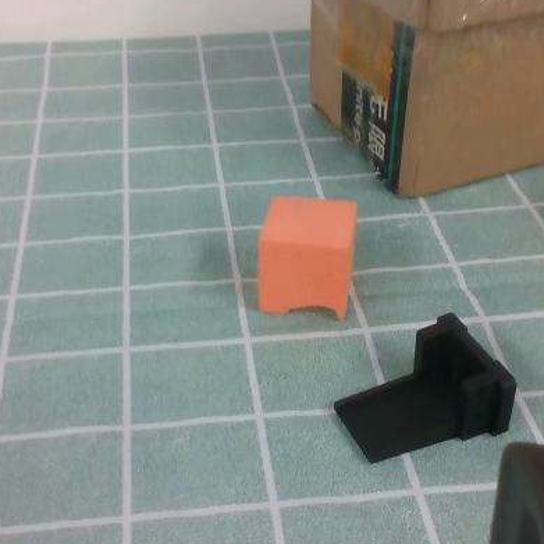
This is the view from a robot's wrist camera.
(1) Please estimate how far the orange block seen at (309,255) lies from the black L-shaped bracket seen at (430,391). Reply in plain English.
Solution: As the crow flies, the orange block to the black L-shaped bracket is 7.0 centimeters.
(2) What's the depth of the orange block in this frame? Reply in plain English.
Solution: As far as I can tell, the orange block is 32.9 centimeters from the camera.
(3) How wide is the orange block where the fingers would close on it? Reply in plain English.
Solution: Measured across, the orange block comes to 3.8 centimeters.
